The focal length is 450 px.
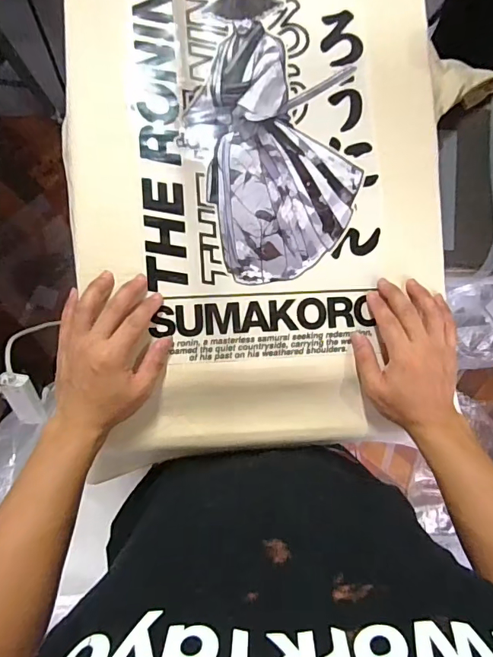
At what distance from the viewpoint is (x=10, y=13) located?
2.921 feet

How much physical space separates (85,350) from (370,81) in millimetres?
428

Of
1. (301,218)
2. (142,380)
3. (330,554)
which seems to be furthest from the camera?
(301,218)

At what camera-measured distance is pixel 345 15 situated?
0.518 meters

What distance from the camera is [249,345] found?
484 millimetres

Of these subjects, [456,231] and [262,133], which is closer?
[262,133]

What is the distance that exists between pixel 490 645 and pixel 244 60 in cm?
55.6

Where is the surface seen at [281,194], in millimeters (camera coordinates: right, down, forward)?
(40, -147, 499)

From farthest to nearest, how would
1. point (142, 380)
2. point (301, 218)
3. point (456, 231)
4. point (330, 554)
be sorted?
point (456, 231), point (301, 218), point (142, 380), point (330, 554)

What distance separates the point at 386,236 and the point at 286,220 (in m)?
0.114

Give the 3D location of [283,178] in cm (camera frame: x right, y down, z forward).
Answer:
(4.2, -16.5, 50.0)

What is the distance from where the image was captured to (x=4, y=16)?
0.888 meters

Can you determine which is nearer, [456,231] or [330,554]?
[330,554]

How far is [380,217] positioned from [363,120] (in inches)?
4.42

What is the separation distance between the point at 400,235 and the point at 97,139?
347 millimetres

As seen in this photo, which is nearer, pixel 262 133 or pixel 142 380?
pixel 142 380

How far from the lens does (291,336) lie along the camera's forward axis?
0.486 metres

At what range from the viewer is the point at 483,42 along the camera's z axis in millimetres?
640

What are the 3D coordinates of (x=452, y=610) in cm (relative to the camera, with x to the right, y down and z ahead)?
(10.7, 14.7, 22.2)

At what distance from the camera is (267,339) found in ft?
1.592

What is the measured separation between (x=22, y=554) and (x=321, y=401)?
313 mm

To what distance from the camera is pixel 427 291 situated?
484mm

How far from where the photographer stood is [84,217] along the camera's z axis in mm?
492
